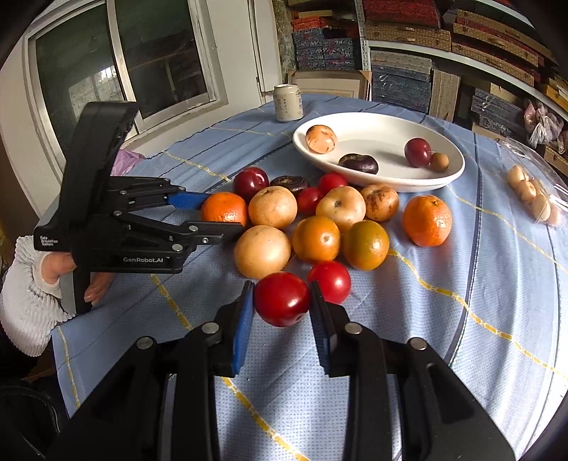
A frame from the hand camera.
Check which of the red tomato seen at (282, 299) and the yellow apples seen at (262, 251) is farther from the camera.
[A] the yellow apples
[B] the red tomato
[A]
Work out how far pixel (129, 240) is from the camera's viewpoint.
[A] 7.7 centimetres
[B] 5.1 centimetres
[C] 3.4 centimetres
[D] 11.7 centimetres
[D]
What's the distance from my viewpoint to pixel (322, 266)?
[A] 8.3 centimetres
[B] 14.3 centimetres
[B]
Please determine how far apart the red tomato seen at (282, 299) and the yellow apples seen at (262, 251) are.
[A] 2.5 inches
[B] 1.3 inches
[A]
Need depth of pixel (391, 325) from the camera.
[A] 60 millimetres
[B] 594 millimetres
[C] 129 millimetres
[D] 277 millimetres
[C]
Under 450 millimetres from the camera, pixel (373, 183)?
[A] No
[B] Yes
[B]
